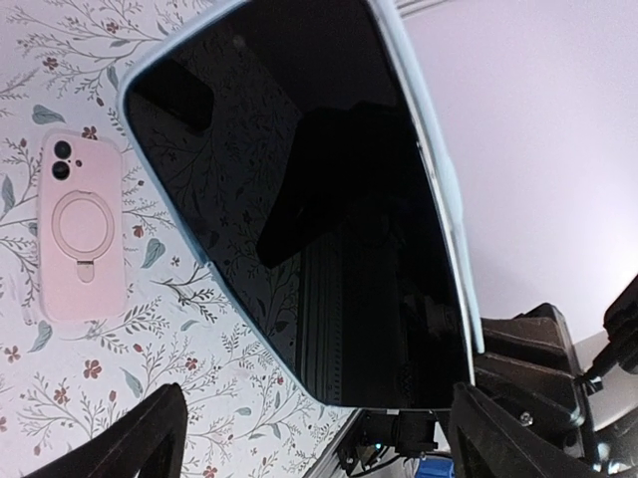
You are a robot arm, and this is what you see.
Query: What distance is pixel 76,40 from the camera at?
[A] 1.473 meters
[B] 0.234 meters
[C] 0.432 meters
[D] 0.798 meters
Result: B
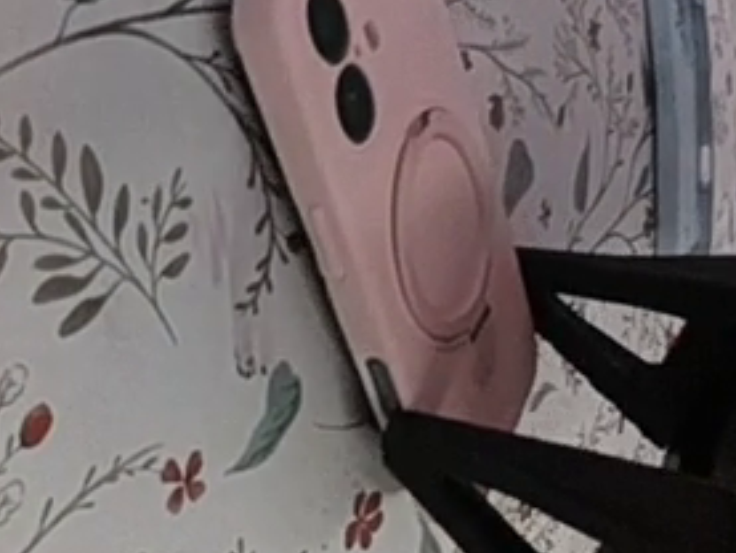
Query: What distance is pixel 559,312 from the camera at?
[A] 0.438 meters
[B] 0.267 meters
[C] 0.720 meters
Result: B
